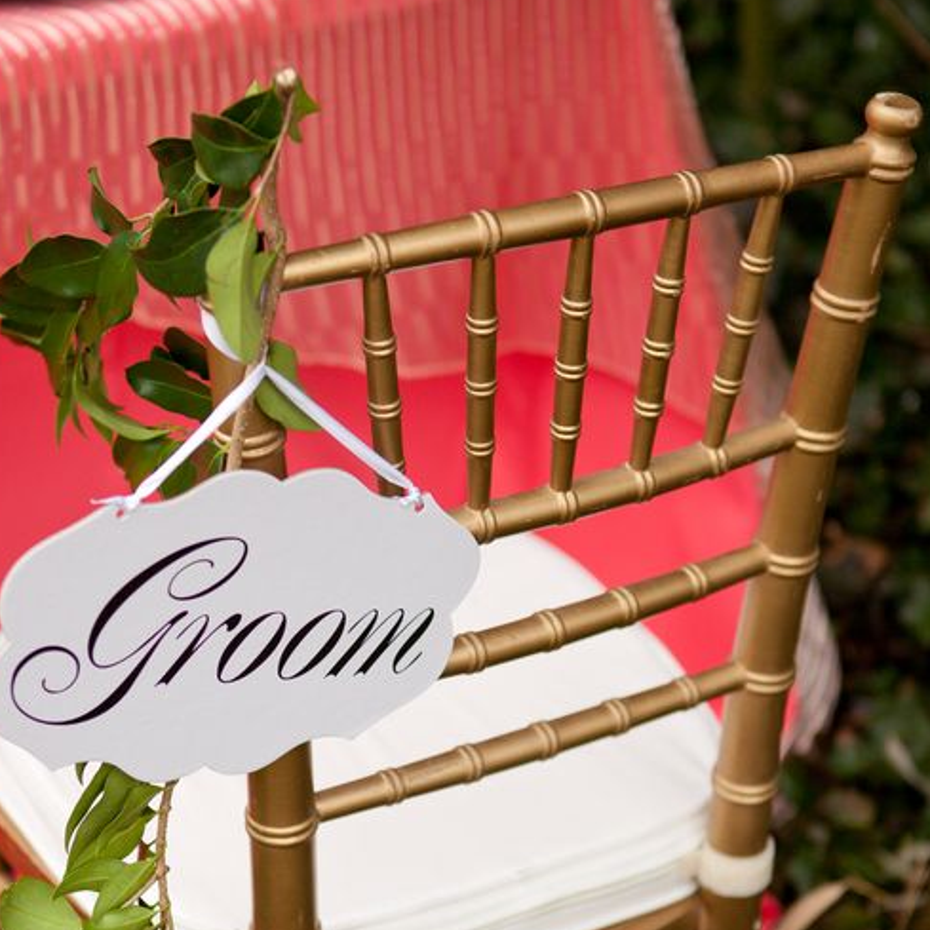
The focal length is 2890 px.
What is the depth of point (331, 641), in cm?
151.6
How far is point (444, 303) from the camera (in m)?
2.352
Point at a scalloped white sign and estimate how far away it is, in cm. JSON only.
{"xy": [223, 622], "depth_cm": 148.1}
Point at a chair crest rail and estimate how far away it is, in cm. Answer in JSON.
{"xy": [569, 215], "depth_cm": 152.6}
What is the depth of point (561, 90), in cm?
224.8
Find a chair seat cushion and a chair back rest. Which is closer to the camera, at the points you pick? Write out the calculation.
Chair seat cushion: at (442, 839), depth ≈ 185.9 cm
Chair back rest: at (647, 466), depth ≈ 165.5 cm
Compare the depths: 165.5 < 185.9
Closer to the camera: chair back rest
